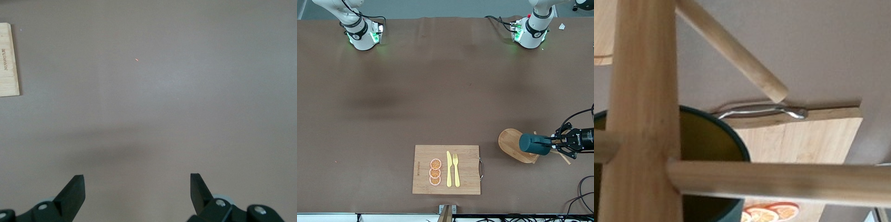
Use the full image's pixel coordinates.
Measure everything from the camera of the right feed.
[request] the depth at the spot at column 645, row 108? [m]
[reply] Approx. 0.134 metres.
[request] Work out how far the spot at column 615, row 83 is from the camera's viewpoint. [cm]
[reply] Approx. 14.3 centimetres.
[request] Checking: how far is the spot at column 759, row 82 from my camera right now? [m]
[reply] Approx. 0.228 metres.
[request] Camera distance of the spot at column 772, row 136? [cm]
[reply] Approx. 51.1 centimetres.
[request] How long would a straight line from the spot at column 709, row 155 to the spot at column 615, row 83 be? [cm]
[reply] Approx. 6.0 centimetres.
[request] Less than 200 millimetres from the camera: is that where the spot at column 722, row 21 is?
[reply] No.
